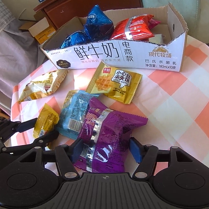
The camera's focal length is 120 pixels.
The camera's distance to the blue packet located at x=74, y=117 comes out to 20 centimeters.
The camera's distance to the waffle packet located at x=114, y=83 comes out to 20 centimeters.
The camera's distance to the spot at pixel x=182, y=79 comes out to 18 centimeters.
The camera's distance to the purple packet located at x=106, y=136 comes out to 13 centimeters.
The camera's distance to the spot at pixel x=127, y=183 comes out to 5 centimeters.
The camera's distance to the spot at pixel x=28, y=95 comes out to 25 centimeters.
The camera's distance to the spot at pixel x=38, y=28 comes out to 49 centimeters.
The depth of the spot at pixel x=173, y=46 is 14 centimeters.
